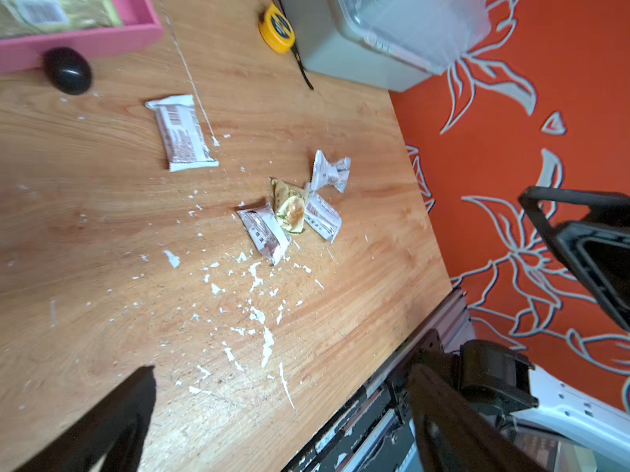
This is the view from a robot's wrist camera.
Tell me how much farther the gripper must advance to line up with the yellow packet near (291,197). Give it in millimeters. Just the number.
254

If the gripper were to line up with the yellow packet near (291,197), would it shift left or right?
right

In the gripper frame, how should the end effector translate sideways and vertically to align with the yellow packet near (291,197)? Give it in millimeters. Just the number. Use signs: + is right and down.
[18, 30]

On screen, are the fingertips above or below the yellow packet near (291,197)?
below

